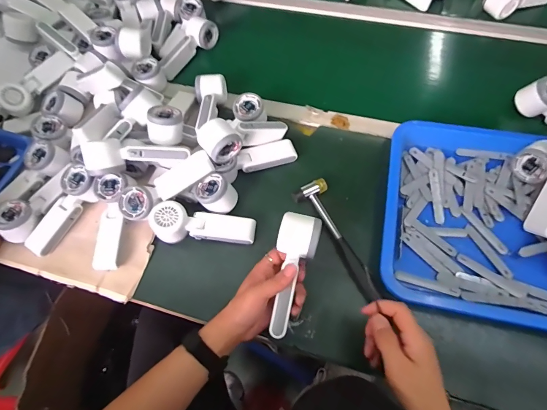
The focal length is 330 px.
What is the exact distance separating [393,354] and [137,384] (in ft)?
1.05

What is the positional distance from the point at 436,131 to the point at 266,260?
39.7 cm

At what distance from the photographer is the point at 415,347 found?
36.3cm

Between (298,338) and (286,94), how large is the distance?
25.18 inches

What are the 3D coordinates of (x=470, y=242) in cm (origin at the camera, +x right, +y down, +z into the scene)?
(31.6, 6.1, 52.1)

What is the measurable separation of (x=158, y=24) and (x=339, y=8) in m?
0.45

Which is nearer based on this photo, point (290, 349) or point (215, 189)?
point (290, 349)

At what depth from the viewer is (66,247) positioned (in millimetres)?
590

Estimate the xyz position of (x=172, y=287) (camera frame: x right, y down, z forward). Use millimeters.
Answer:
(-169, 138, 543)

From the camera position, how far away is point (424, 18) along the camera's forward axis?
79.7cm

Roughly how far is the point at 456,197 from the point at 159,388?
0.54 m

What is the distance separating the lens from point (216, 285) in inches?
21.49

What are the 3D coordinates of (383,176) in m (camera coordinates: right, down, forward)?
(0.195, -0.051, 0.579)

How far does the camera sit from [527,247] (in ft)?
1.64

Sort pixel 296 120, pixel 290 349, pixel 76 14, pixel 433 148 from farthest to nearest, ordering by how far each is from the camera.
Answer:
pixel 76 14 → pixel 296 120 → pixel 433 148 → pixel 290 349

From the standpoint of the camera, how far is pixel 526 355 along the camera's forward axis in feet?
1.47

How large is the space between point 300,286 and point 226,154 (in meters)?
0.25

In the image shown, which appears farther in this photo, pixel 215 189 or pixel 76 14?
pixel 76 14

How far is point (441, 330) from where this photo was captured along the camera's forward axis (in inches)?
18.74

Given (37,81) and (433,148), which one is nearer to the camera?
(433,148)

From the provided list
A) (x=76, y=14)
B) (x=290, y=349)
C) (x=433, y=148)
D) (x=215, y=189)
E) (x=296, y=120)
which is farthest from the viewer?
(x=76, y=14)

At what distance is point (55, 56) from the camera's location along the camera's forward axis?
710mm

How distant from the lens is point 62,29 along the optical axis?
0.78 meters
